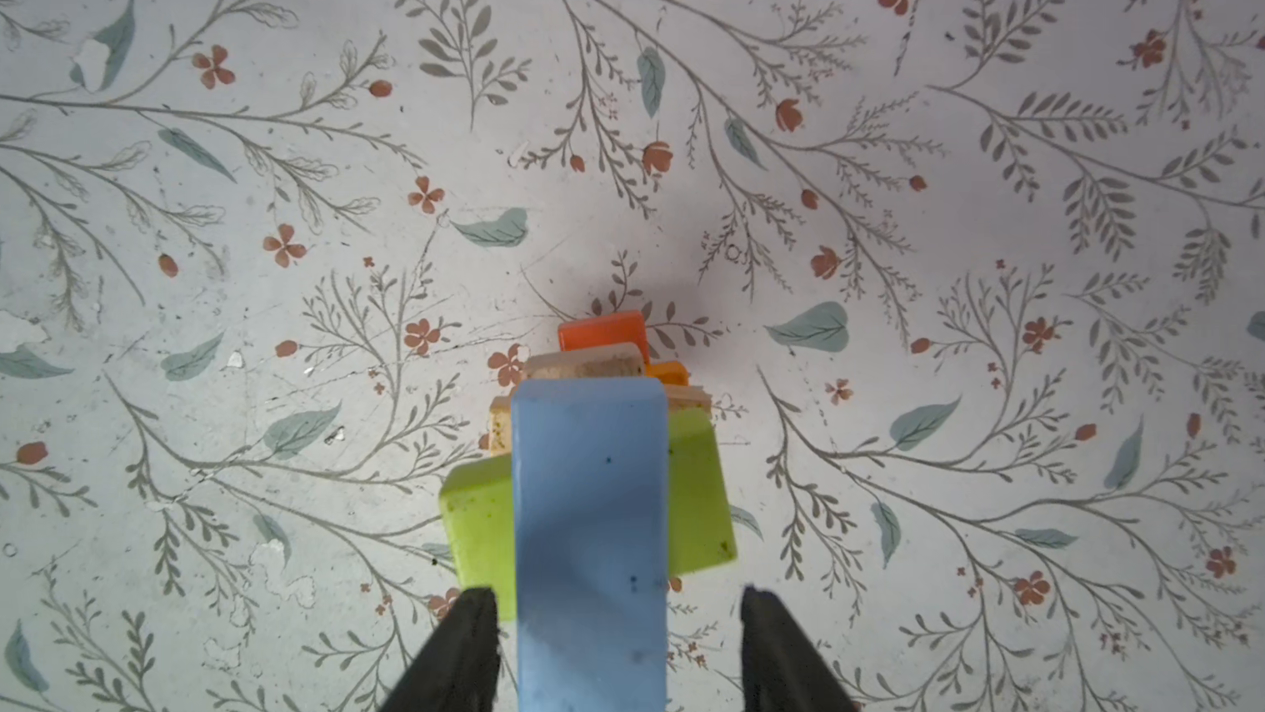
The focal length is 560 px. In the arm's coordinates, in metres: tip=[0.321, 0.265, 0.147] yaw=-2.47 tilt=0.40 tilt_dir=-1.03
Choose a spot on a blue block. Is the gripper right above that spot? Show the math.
Blue block: at (587, 427)
Spot straight below the gripper: (609, 588)
Gap right in the picture ≈ -0.004 m
Gap up in the picture ≈ 0.029 m
Picture right, in the arm's axes = (cos(yaw), sin(yaw)) = (cos(-2.47), sin(-2.47)) = (-0.783, -0.622)
Picture up, in the arm's axes = (-sin(yaw), cos(yaw)) = (0.622, -0.783)
Move = gap right * picture right + gap up * picture up = -0.004 * (-0.783, -0.622) + 0.029 * (0.622, -0.783) = (0.021, -0.020) m
Goal = tip + move = (0.321, 0.265) + (0.021, -0.020) = (0.342, 0.245) m
Length of the move = sqrt(0.021^2 + (-0.020)^2) = 0.029 m
Lined up (within 0.02 m)? 0.029 >= 0.02, so no
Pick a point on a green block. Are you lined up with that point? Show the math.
Green block: at (477, 493)
Spot straight below the gripper: (609, 588)
Gap right in the picture ≈ -0.027 m
Gap up in the picture ≈ 0.013 m
Picture right, in the arm's axes = (cos(yaw), sin(yaw)) = (cos(-2.47), sin(-2.47)) = (-0.783, -0.622)
Picture up, in the arm's axes = (-sin(yaw), cos(yaw)) = (0.622, -0.783)
Move = gap right * picture right + gap up * picture up = -0.027 * (-0.783, -0.622) + 0.013 * (0.622, -0.783) = (0.029, 0.007) m
Goal = tip + move = (0.321, 0.265) + (0.029, 0.007) = (0.350, 0.272) m
Length of the move = sqrt(0.029^2 + 0.007^2) = 0.030 m
Lined up (within 0.02 m)? 0.030 >= 0.02, so no
